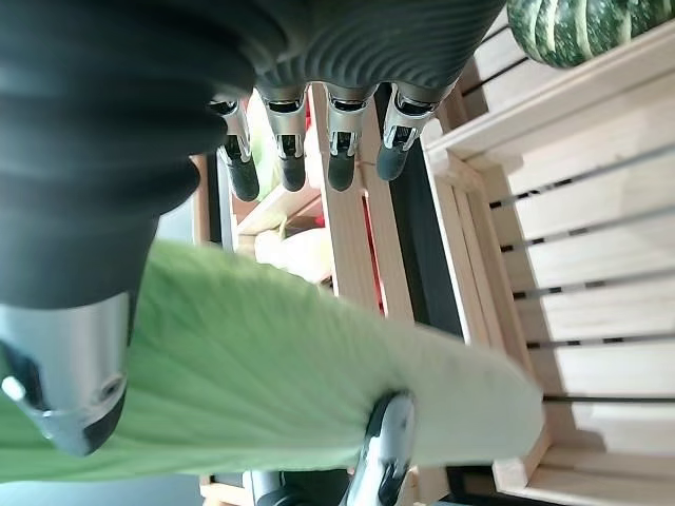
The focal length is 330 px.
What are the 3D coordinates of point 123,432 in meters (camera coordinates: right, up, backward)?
(-0.059, -0.050, -0.104)

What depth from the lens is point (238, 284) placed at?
11.6 centimetres

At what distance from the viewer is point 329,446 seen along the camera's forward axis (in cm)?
15.0

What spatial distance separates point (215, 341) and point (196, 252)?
31 mm

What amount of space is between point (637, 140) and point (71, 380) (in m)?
0.640

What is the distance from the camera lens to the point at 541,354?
1.698ft

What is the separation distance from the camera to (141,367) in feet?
0.321

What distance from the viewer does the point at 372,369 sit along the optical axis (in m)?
0.161

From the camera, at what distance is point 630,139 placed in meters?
0.456

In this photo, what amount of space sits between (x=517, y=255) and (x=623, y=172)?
0.170 meters

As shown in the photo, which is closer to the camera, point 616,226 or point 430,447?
point 430,447

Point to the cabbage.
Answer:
(274, 390)

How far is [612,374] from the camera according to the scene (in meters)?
0.456

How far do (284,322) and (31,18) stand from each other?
10.2cm

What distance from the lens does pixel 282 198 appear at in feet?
1.977

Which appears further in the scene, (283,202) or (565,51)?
(283,202)

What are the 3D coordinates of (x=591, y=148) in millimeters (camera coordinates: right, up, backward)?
(392, 172, -487)

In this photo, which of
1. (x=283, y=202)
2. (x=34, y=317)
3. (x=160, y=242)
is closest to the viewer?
(x=34, y=317)
